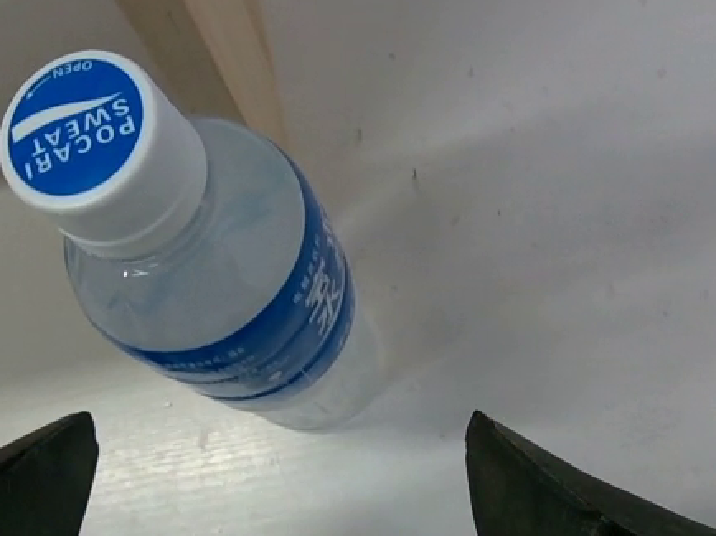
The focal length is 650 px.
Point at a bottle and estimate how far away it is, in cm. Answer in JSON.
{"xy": [208, 268], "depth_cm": 13.2}
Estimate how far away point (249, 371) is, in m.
0.158
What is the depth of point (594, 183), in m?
0.293
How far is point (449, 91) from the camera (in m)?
0.316
